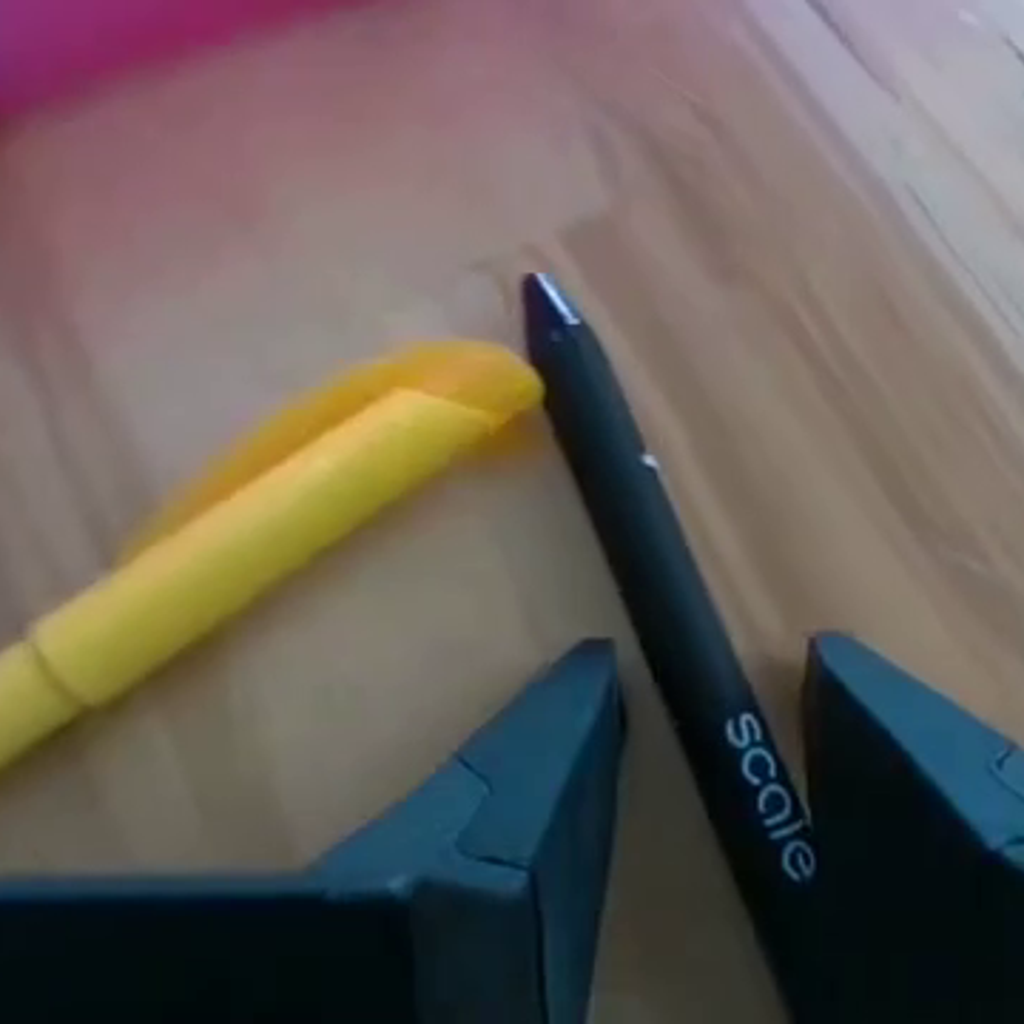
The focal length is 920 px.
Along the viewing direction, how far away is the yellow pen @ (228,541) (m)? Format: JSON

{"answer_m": 0.092}

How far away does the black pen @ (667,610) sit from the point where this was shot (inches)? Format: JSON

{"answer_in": 3.7}

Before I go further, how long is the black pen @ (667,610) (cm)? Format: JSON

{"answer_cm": 7.3}

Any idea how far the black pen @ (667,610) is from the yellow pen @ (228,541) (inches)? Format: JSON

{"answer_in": 1.7}

